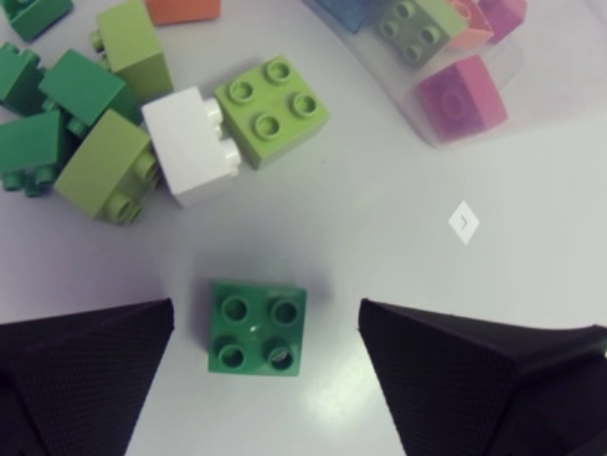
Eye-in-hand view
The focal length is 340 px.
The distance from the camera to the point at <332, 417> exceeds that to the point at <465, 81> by 2.7 cm.
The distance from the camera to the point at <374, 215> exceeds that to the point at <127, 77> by 4.3 cm.
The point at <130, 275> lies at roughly 11.5 cm from the camera.
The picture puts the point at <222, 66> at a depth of 12.9 cm.
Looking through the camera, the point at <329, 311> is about 13.2 cm away.
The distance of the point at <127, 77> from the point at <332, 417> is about 15.8 cm.
